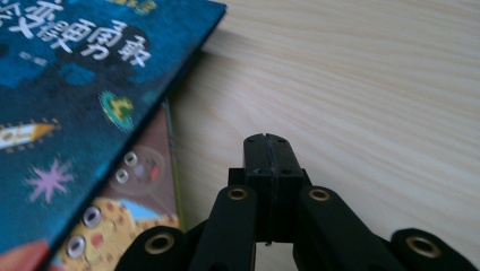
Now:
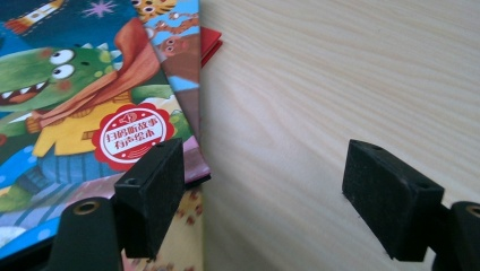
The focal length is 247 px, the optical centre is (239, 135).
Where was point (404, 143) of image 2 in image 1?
[379, 126]
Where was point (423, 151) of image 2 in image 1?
[398, 131]
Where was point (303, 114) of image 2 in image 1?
[276, 111]
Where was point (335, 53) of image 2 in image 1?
[302, 40]
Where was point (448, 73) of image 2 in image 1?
[418, 44]
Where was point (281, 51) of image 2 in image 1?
[247, 47]
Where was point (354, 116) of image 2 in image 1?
[327, 105]
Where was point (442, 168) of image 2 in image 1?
[417, 146]
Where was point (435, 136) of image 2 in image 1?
[408, 113]
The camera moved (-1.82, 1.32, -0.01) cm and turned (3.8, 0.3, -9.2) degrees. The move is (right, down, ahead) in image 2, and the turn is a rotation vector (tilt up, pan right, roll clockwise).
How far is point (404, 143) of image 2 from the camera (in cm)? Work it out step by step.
In image 1: (379, 126)
Lens distortion: small
Corrected for the turn = (379, 126) rotated by (-3.8, -0.3, 9.2) degrees = (376, 165)
Disparity in x = 376 - 404 = -28 px
Pixels from centre = 376 - 239 = 137 px
Depth = (focal length * move right - pixels from centre * move ahead) / disparity = (247 * (-1.82) - 137 * (-0.01)) / (-28) = (-449.54 - (-1.37)) / (-28) = -448.17 / (-28) = 16.0 cm
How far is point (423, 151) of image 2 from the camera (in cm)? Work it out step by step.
In image 1: (398, 131)
Lens distortion: small
Corrected for the turn = (398, 131) rotated by (-3.8, -0.3, 9.2) degrees = (394, 173)
Disparity in x = 394 - 423 = -29 px
Pixels from centre = 394 - 239 = 155 px
Depth = (focal length * move right - pixels from centre * move ahead) / disparity = (247 * (-1.82) - 155 * (-0.01)) / (-29) = (-449.54 - (-1.55)) / (-29) = -447.99 / (-29) = 15.4 cm
